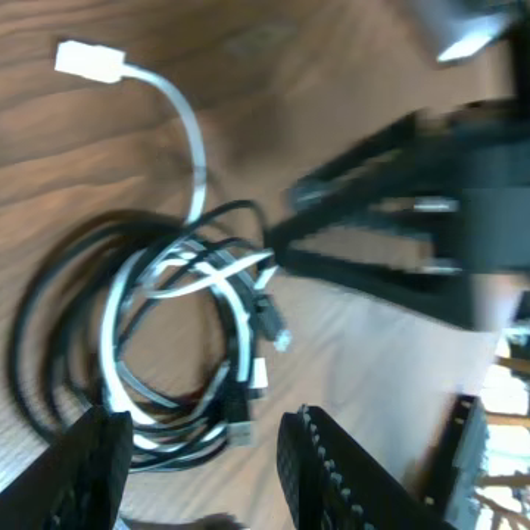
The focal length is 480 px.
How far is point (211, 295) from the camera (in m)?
0.27
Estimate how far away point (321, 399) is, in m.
0.35
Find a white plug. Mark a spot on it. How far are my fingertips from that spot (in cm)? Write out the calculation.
Where the fingertips would meet: pixel (201, 435), depth: about 9.5 cm
White plug: pixel (93, 61), depth: about 22.4 cm
Forward = object depth - fingertip depth = 22.4 - 9.5 = 12.9 cm
Right of the fingertips: about -5.2 cm
Down from the fingertips: about -13.0 cm
Total distance = sqrt(forward^2 + right^2 + down^2) = sqrt(12.9^2 + (-5.2)^2 + (-13.0)^2) = 19.0 cm
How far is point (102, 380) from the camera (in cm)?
21.9
